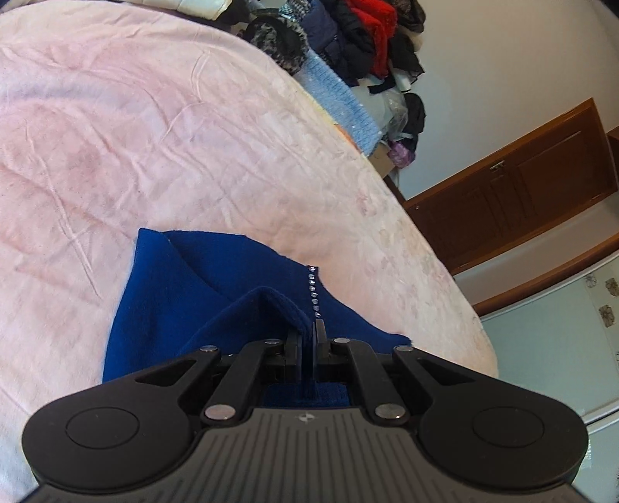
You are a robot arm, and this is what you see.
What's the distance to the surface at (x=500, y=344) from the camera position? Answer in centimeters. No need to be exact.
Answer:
The depth is 121 cm.
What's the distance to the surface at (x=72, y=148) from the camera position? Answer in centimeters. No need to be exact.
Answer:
The depth is 15 cm.
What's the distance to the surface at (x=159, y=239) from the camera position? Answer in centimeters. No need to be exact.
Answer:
The depth is 17 cm.
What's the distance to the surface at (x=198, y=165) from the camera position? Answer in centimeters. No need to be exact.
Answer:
The depth is 23 cm.
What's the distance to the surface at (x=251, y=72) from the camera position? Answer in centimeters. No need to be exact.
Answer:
The depth is 35 cm.
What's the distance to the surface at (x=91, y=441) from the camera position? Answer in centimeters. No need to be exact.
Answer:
The depth is 4 cm.
